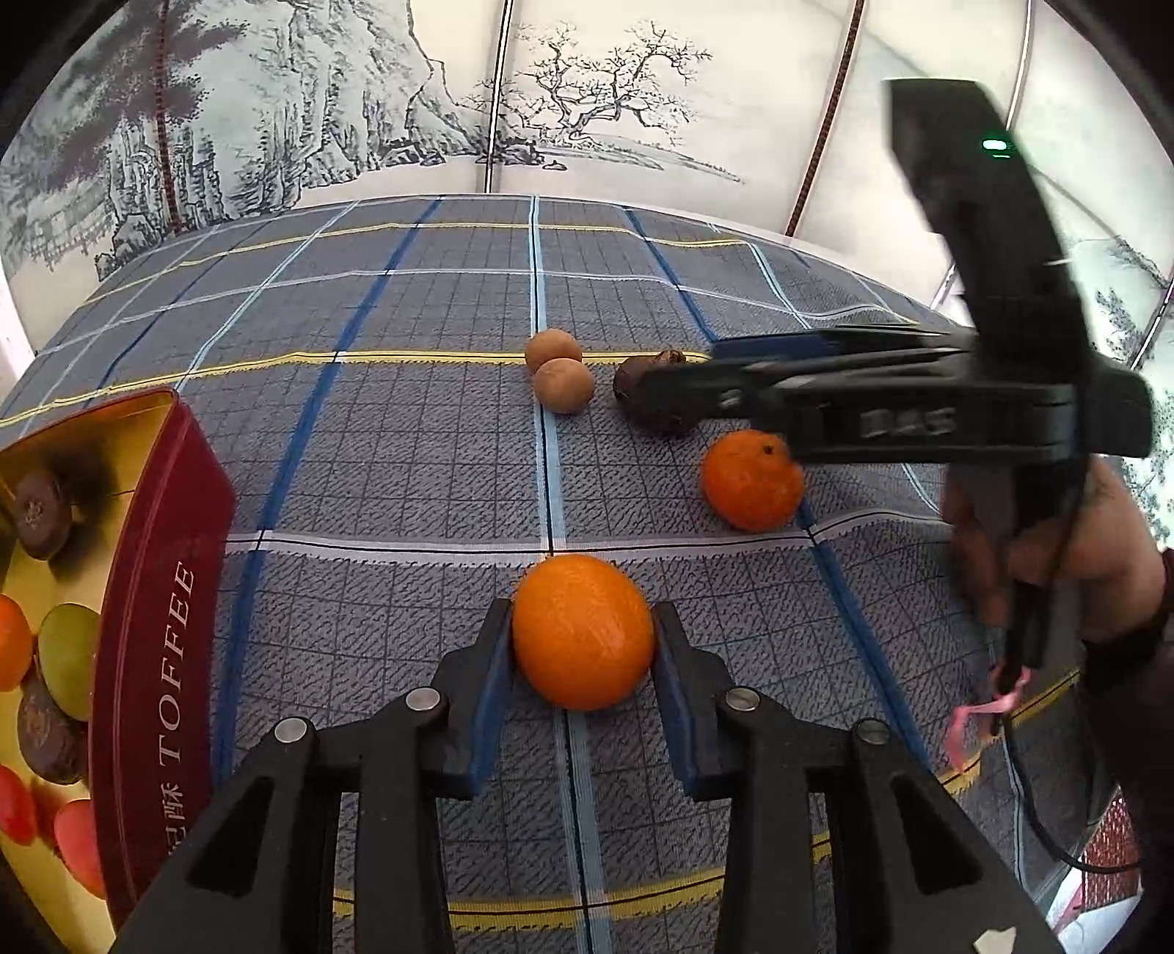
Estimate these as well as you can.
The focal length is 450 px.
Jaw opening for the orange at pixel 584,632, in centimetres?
roughly 3.3 centimetres
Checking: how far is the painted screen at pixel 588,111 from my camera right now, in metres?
roughly 0.446 metres
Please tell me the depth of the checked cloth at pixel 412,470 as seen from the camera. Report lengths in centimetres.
roughly 15.6 centimetres
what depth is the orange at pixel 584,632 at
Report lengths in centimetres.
roughly 9.4 centimetres
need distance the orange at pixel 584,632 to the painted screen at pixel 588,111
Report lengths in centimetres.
roughly 65.5 centimetres
